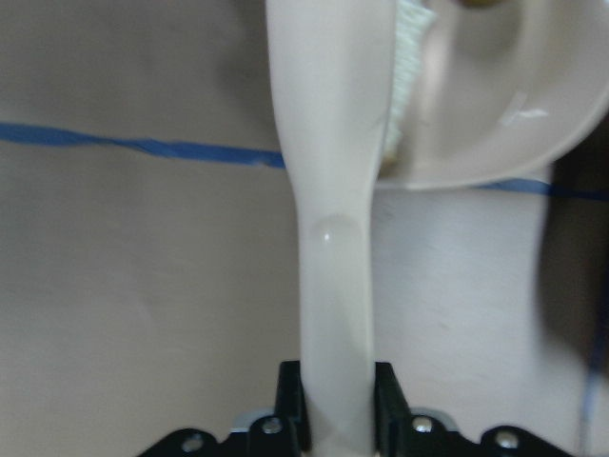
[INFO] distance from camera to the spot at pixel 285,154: 15.0cm
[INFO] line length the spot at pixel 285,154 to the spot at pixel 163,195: 13.0cm
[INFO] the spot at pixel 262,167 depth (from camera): 26.5cm
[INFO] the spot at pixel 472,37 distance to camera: 27.8cm
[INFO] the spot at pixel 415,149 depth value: 28.5cm
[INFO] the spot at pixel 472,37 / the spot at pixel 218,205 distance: 18.8cm
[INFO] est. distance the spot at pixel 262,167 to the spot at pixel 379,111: 12.9cm
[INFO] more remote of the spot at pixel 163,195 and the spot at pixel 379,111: The spot at pixel 163,195
